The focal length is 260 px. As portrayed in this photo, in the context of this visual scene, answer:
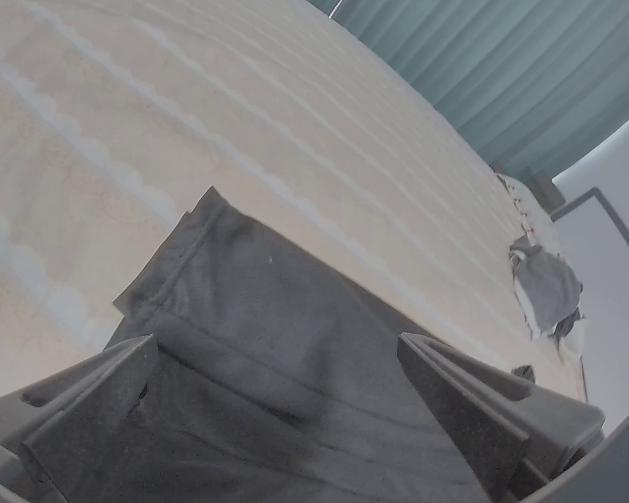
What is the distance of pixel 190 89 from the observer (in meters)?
0.189

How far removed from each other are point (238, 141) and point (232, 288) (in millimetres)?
127

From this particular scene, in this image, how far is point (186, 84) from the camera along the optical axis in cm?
18.9

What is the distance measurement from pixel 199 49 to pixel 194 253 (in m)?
0.252

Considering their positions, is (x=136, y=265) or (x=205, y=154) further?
(x=205, y=154)

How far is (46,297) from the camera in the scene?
83 mm

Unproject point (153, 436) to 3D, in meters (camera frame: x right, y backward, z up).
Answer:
(-0.064, -0.087, -0.082)

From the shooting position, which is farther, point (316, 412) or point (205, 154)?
point (205, 154)

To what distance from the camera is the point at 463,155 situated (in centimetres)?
82.9

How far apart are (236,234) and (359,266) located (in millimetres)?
111

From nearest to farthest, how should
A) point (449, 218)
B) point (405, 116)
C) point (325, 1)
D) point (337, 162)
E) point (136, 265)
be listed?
point (136, 265) → point (337, 162) → point (449, 218) → point (405, 116) → point (325, 1)

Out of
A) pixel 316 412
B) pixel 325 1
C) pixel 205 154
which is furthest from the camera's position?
pixel 325 1

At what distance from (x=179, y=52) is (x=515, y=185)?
5.112 ft

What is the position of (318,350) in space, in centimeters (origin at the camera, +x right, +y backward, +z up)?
(0.3, -15.6, -6.0)

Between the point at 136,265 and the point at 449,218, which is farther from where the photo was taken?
the point at 449,218

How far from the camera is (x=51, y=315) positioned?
0.082 metres

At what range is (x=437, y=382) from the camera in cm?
7.6

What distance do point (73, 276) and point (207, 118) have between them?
0.521 ft

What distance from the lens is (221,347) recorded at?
0.123 m

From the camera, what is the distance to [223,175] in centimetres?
17.4

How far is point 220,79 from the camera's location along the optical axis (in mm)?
220

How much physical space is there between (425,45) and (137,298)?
1.640 meters

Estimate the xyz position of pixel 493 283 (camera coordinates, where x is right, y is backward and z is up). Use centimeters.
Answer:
(32.1, -43.1, -6.5)
